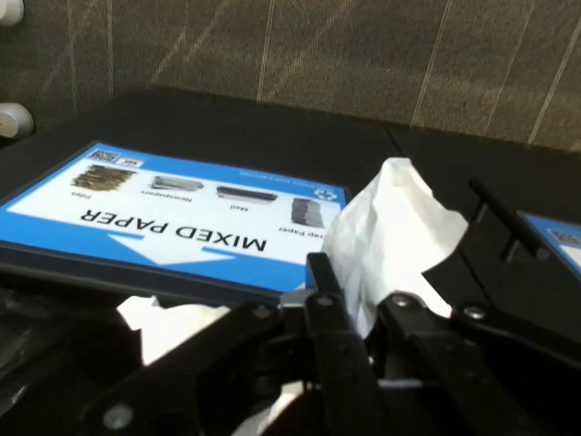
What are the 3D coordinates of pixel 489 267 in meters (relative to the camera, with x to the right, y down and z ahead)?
(0.163, 0.041, 0.380)

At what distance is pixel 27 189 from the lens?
0.36 m

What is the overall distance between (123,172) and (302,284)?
0.23 meters

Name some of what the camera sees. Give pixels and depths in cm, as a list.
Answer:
- held paper (394, 233): 13.8 cm

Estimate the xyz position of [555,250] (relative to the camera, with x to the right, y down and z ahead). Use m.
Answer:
(0.248, 0.031, 0.438)

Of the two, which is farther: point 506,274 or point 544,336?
point 506,274

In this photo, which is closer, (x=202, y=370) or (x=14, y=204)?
(x=202, y=370)

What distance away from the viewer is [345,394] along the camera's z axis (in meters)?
0.08

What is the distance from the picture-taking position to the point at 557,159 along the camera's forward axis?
0.81 m

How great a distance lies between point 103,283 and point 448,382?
0.24m

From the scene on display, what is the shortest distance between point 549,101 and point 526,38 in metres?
0.13

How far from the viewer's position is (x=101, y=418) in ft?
0.26

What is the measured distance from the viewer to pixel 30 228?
309 mm

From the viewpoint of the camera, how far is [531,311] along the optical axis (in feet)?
1.09

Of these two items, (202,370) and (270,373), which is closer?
(202,370)

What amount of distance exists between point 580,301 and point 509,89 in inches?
24.47

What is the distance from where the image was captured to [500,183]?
2.009 ft

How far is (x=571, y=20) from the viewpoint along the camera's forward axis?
2.671 feet
